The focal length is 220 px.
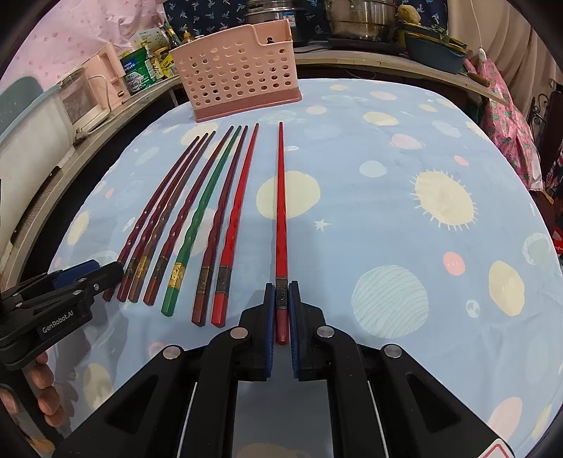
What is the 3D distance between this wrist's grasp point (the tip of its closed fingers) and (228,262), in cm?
4.4

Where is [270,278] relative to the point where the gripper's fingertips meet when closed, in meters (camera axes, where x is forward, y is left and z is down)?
(0.006, 0.009, -0.010)

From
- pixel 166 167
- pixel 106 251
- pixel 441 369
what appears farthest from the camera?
pixel 166 167

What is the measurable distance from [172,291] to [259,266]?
0.065m

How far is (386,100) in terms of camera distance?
0.894ft

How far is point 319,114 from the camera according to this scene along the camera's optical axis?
257 mm

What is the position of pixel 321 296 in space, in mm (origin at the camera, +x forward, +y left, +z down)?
(124, -23, 35)

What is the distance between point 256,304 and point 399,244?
0.102m

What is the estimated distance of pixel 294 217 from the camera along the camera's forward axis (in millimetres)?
160

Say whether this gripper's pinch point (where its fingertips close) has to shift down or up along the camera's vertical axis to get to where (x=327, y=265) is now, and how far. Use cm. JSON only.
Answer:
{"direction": "up", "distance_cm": 1.9}

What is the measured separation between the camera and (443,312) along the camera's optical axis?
0.100m

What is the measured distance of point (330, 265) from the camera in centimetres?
13.4

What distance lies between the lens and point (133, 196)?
0.222 meters

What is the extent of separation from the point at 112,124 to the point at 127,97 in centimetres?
36.1

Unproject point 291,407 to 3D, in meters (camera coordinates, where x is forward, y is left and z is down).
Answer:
(0.089, -0.005, 0.089)

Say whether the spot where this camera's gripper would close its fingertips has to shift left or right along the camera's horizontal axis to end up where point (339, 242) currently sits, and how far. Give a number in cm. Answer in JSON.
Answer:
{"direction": "right", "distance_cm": 3.6}

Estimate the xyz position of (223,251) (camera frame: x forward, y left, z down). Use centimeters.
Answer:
(14.7, 4.1, 1.0)

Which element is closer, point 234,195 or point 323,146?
point 234,195

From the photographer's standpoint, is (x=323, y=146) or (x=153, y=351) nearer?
(x=153, y=351)

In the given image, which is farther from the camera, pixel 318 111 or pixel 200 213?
pixel 318 111

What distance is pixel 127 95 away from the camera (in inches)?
19.22

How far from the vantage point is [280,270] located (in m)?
0.133

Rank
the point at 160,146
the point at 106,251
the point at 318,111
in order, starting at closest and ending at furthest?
the point at 106,251 < the point at 318,111 < the point at 160,146

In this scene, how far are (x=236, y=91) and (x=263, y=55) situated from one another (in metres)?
0.073

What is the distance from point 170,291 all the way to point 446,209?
0.221 meters

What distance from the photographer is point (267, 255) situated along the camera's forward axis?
0.145 metres

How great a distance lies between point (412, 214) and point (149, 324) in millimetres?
211
